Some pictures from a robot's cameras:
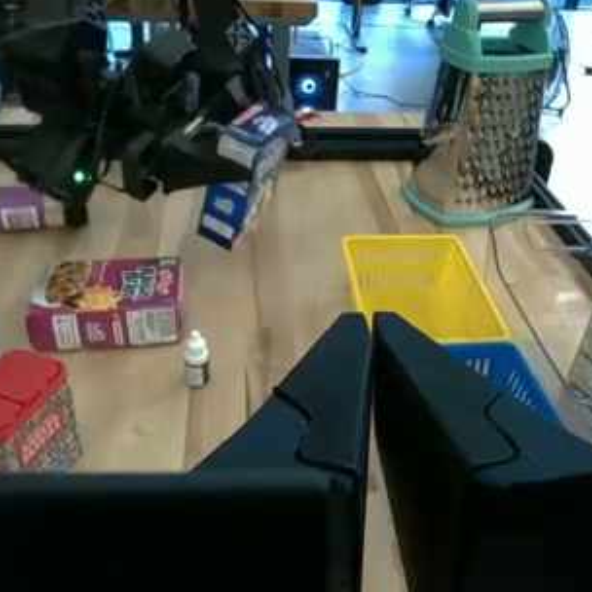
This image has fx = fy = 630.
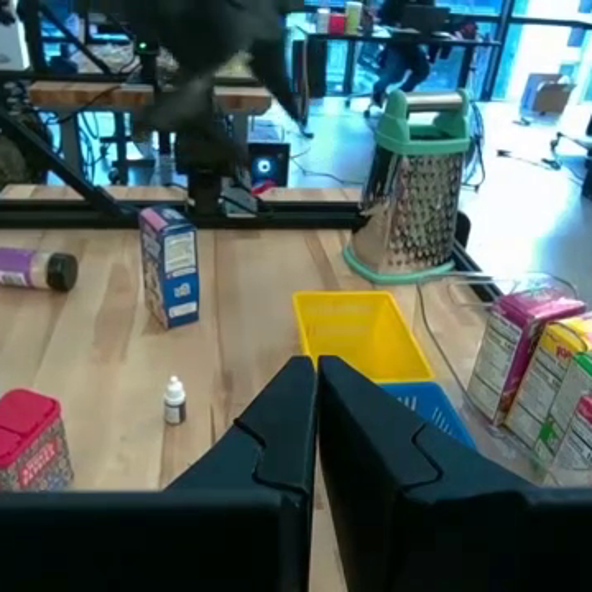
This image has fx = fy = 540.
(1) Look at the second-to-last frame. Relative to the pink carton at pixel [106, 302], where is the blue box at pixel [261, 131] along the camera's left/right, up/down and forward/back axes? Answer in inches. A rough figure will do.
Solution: right 5; up 6; forward 2
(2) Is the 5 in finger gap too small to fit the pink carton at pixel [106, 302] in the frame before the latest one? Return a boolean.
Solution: false
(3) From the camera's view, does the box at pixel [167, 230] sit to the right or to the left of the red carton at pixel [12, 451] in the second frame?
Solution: right
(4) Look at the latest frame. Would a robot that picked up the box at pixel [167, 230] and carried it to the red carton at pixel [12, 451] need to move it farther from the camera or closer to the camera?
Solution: closer
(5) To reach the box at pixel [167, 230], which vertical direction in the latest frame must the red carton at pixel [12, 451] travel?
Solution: up
